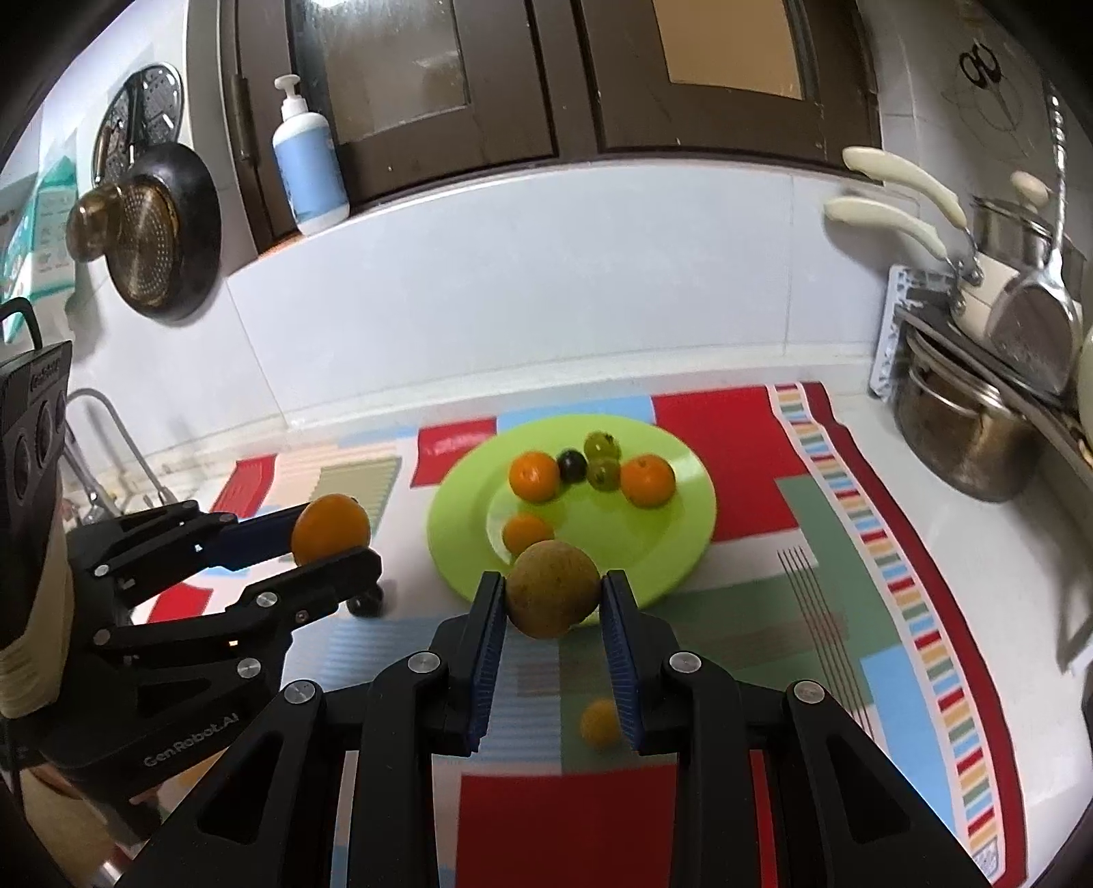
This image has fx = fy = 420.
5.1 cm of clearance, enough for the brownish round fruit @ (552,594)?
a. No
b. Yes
b.
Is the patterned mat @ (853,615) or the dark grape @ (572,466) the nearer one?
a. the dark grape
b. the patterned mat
b.
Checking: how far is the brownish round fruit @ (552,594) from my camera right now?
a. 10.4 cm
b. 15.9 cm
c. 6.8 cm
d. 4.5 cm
a.
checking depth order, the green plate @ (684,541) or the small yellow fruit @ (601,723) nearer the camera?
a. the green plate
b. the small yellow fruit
b.
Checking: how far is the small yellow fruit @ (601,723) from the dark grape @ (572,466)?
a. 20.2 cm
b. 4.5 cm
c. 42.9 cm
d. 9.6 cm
a.
